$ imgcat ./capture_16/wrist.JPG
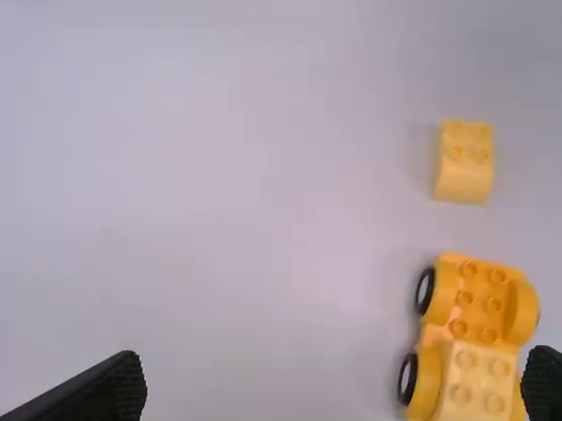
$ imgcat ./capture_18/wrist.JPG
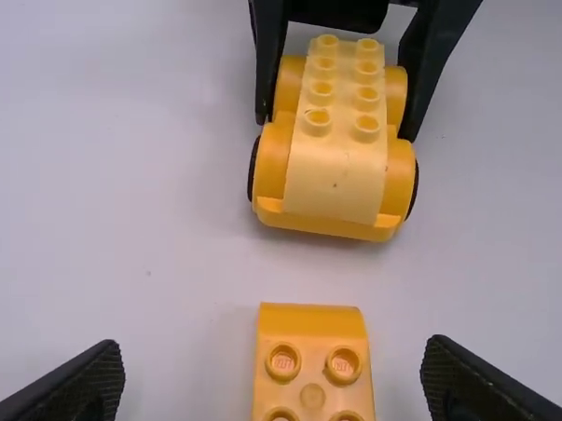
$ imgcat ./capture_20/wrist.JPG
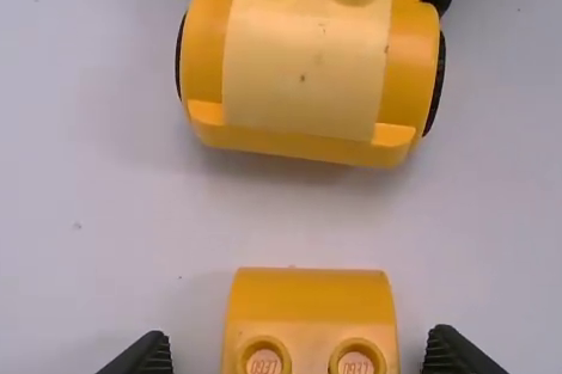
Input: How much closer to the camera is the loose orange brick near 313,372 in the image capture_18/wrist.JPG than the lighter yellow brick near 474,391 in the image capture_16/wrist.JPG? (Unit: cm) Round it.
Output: 9 centimetres
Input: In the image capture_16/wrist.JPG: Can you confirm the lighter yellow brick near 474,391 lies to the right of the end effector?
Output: yes
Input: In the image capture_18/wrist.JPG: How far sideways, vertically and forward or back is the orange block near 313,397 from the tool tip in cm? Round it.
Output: 1 centimetre right, 1 centimetre down and 1 centimetre back
